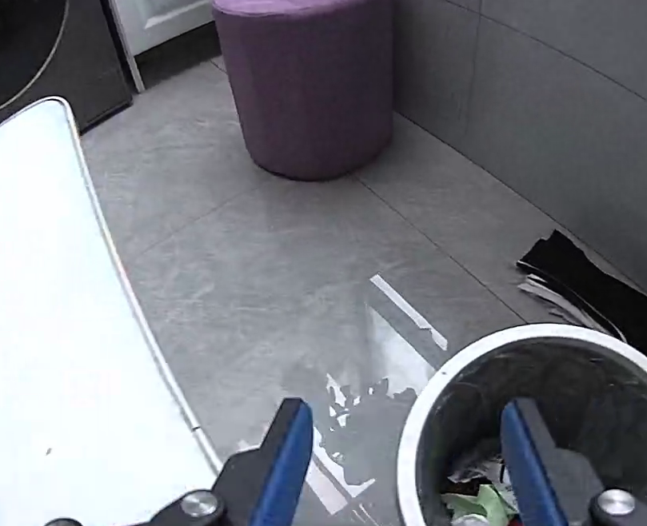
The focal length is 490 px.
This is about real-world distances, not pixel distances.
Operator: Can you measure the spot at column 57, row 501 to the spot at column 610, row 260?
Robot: 81.0 cm
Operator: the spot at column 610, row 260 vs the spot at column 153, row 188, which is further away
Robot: The spot at column 153, row 188
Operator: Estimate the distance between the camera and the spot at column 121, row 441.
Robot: 16.0 cm
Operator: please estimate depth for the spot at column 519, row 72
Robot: 67.8 cm
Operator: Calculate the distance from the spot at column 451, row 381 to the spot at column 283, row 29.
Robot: 56.2 cm
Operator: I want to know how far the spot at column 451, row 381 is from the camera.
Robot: 36.2 cm
